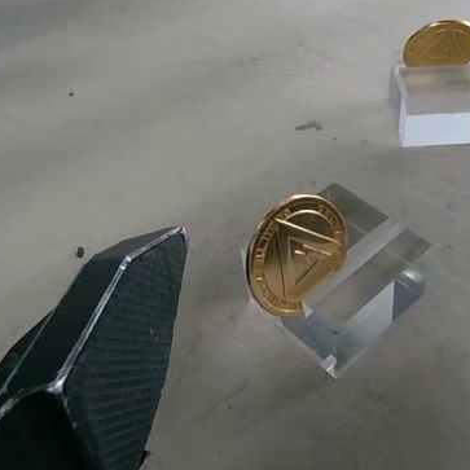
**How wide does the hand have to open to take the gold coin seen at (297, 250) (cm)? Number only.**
1.8

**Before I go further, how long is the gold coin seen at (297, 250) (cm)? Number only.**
2.6

